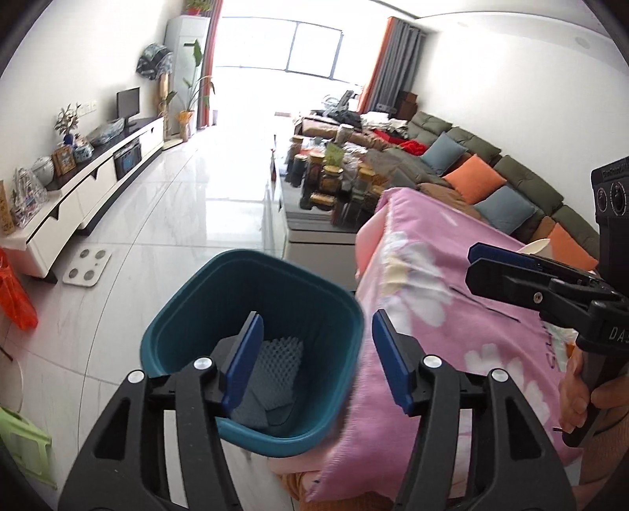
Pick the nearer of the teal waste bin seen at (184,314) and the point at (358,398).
the point at (358,398)
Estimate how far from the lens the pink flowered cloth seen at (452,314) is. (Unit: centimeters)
20.4 cm
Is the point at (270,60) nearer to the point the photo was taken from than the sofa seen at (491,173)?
no
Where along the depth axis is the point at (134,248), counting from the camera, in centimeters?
98.4 cm
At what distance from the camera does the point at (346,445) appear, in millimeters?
117 mm
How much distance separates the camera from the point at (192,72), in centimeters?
185.4 cm
